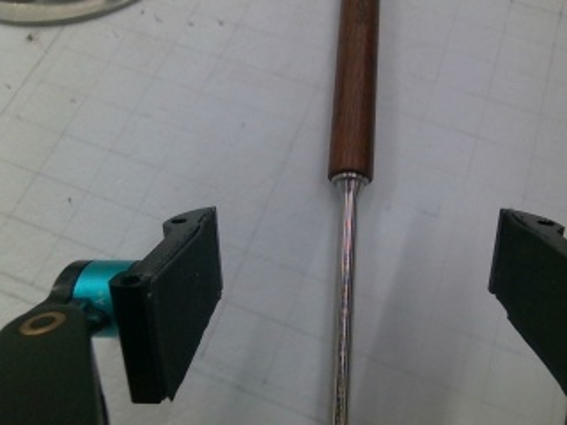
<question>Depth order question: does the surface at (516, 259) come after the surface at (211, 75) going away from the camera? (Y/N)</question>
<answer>N</answer>
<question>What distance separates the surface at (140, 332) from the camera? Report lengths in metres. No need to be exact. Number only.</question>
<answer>0.07</answer>
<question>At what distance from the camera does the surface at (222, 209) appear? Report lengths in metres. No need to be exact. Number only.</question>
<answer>0.15</answer>
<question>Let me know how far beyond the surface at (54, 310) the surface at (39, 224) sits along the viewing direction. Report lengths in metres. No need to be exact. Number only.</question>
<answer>0.09</answer>
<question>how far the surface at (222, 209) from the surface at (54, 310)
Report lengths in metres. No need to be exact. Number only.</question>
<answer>0.09</answer>
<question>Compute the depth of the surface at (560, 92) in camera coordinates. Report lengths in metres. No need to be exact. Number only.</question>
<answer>0.16</answer>
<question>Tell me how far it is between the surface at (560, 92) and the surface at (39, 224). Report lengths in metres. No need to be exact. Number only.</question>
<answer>0.22</answer>
